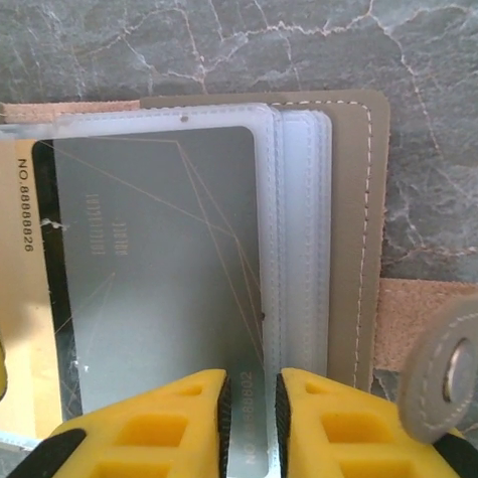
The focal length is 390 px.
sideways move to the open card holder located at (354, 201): 2.1 centimetres to the right
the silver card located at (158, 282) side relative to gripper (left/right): Left
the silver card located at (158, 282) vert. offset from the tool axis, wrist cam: 2.3 centimetres up
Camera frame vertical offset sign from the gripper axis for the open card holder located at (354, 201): Up
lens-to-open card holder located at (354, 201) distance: 8.4 centimetres
